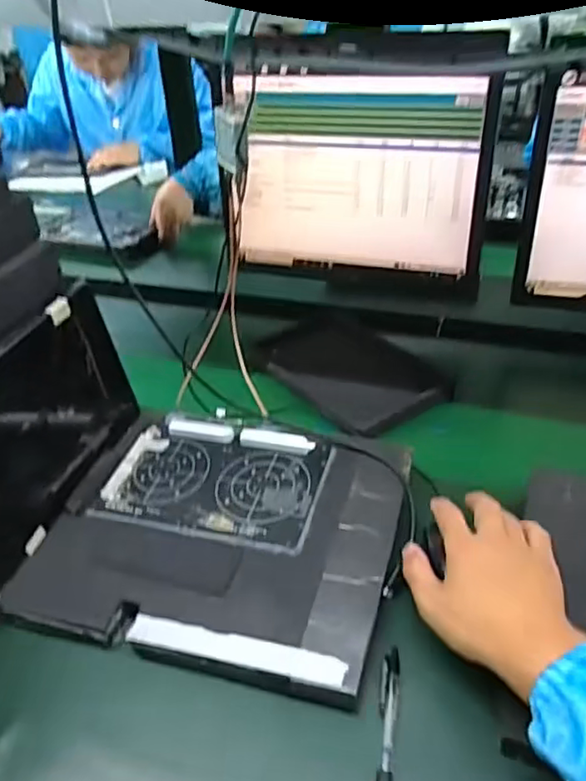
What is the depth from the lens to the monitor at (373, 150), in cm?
81.2
